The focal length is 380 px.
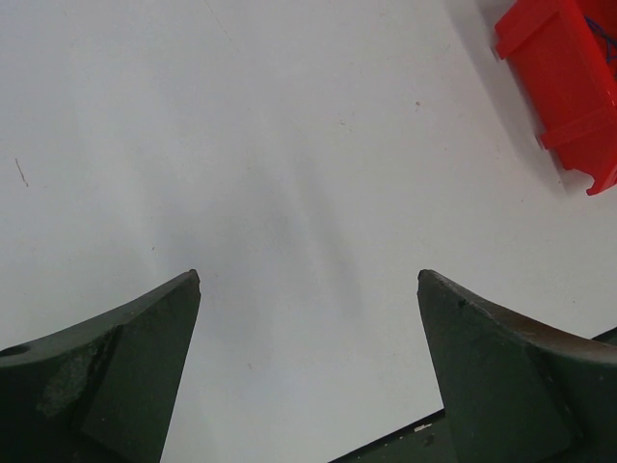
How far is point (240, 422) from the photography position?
11.93 inches

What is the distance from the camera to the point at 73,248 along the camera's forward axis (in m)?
0.303

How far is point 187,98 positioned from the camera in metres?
0.318

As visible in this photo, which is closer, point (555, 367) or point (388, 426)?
point (555, 367)

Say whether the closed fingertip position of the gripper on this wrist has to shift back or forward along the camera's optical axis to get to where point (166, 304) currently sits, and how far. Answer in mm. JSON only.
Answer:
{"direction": "back", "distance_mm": 34}

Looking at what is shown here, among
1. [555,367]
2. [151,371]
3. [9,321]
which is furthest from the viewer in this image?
[9,321]

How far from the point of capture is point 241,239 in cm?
31.3

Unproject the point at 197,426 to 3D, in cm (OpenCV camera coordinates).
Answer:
(-9.2, 15.4, 30.0)

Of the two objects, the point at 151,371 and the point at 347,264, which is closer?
the point at 151,371

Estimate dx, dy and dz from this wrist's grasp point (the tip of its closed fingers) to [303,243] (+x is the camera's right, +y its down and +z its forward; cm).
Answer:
(-0.5, -1.0, 16.7)

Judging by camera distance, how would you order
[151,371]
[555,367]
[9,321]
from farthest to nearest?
[9,321] > [151,371] > [555,367]

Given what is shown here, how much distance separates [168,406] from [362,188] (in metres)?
0.242

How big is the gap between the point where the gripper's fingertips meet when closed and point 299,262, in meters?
0.166

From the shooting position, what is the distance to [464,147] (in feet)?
1.089

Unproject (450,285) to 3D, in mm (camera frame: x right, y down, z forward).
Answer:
(46, 17, 123)

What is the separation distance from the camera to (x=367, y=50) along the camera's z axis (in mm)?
332

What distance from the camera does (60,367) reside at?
0.221 feet

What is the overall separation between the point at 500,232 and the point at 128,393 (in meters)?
0.320

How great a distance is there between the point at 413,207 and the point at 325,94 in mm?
125

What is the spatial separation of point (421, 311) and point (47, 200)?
0.308 m

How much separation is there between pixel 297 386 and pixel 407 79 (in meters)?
0.280

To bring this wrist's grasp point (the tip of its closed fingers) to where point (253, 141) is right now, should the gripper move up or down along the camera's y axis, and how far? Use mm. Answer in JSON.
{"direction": "up", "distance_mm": 97}

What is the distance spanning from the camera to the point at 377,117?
328 millimetres

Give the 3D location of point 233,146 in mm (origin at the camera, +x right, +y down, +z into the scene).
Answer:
(-66, -75, 318)

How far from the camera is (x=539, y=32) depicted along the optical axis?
0.292m

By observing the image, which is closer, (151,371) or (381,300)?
(151,371)

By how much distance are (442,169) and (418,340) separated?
0.149 meters
